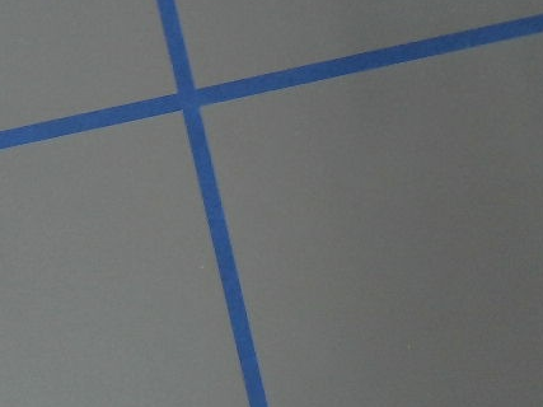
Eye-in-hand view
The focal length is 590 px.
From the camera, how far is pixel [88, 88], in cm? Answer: Pixel [88, 88] sits about 32.9 cm away.
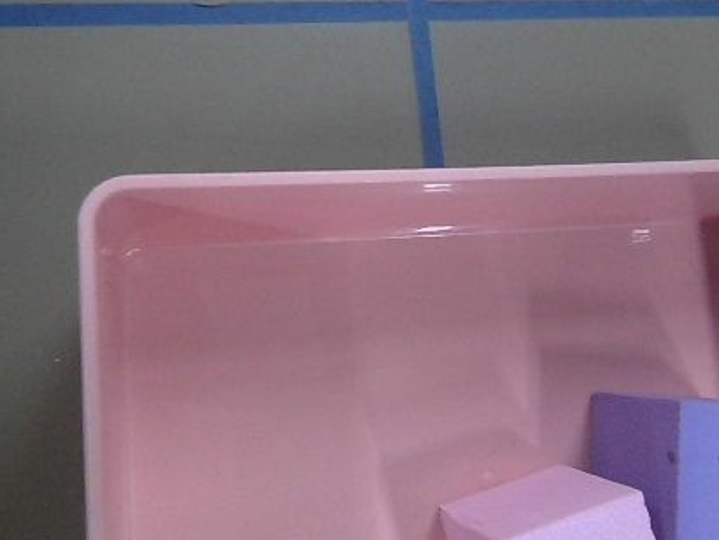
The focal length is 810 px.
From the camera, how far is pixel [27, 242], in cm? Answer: Pixel [27, 242] sits about 32.0 cm away.
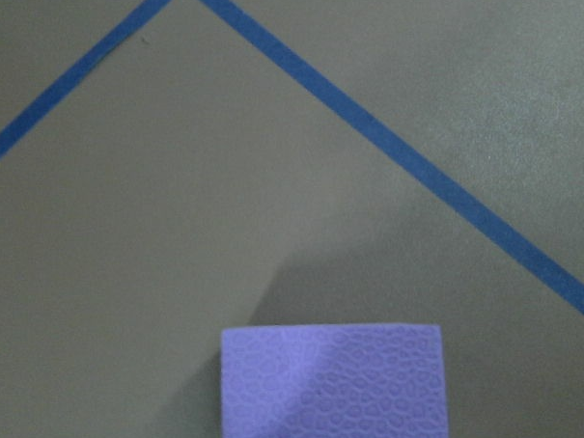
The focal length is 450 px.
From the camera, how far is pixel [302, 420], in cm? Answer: Pixel [302, 420] sits about 13.1 cm away.
